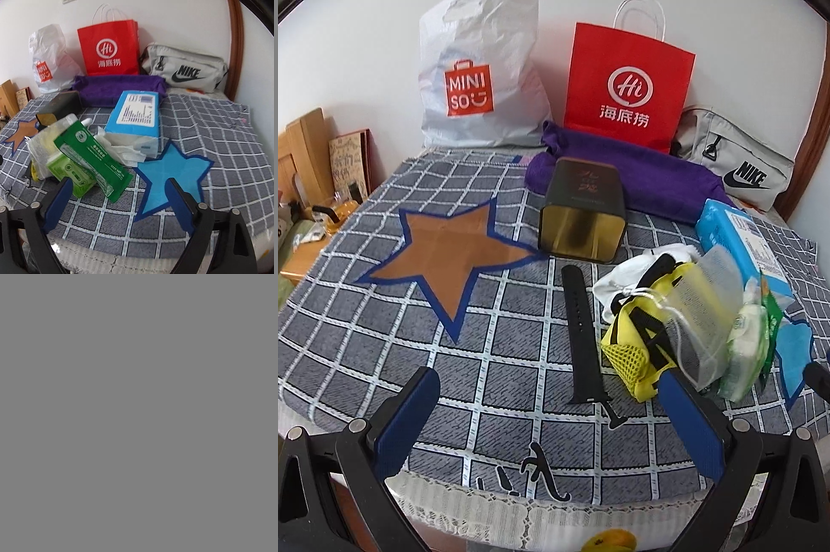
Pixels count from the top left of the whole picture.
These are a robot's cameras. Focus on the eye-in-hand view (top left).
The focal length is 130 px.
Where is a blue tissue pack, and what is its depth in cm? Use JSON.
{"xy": [137, 114], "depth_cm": 22.9}
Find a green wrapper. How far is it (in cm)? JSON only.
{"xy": [93, 153], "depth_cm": 17.7}
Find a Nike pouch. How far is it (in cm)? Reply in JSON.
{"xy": [186, 69], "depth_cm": 37.8}
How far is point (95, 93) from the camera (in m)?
0.440
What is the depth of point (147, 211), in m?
0.160
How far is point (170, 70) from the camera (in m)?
0.403
